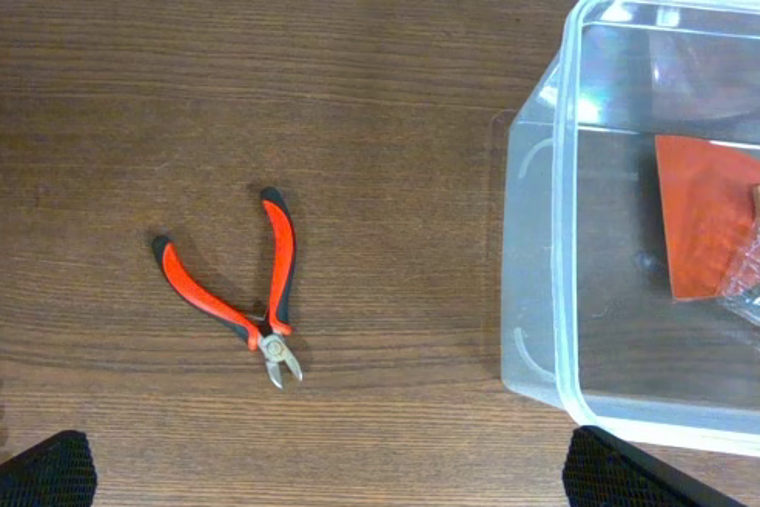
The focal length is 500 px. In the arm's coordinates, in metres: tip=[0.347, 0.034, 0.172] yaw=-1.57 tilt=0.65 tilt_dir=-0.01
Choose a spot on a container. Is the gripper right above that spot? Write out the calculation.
Container: at (662, 370)
Going straight down, the gripper lands at: (326, 403)
Offset right in the image ≈ 0.190 m
Offset up in the image ≈ 0.020 m
Image right, in the arm's axes = (cos(yaw), sin(yaw)) = (cos(-1.57), sin(-1.57)) = (0.001, -1.000)
Image up, in the arm's axes = (-sin(yaw), cos(yaw)) = (1.000, 0.001)
Move = offset right × image right + offset up × image up = 0.190 × (0.001, -1.000) + 0.020 × (1.000, 0.001) = (0.020, -0.190) m
New position = tip + move = (0.347, 0.034) + (0.020, -0.190) = (0.367, -0.156) m
Distance to move = √(0.020² + (-0.190)²) = 0.191 m
Lined up (within 0.02 m)? 0.191 ≥ 0.02, so no
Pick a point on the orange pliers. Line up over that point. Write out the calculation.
Orange pliers: at (264, 330)
Going straight down, the gripper lands at: (326, 403)
Offset right in the image ≈ -0.035 m
Offset up in the image ≈ 0.039 m
Image right, in the arm's axes = (cos(yaw), sin(yaw)) = (cos(-1.57), sin(-1.57)) = (0.001, -1.000)
Image up, in the arm's axes = (-sin(yaw), cos(yaw)) = (1.000, 0.001)
Move = offset right × image right + offset up × image up = -0.035 × (0.001, -1.000) + 0.039 × (1.000, 0.001) = (0.039, 0.035) m
New position = tip + move = (0.347, 0.034) + (0.039, 0.035) = (0.386, 0.069) m
Distance to move = √(0.039² + 0.035²) = 0.052 m
Lined up to begin with (within 0.02 m)? 0.052 ≥ 0.02, so no
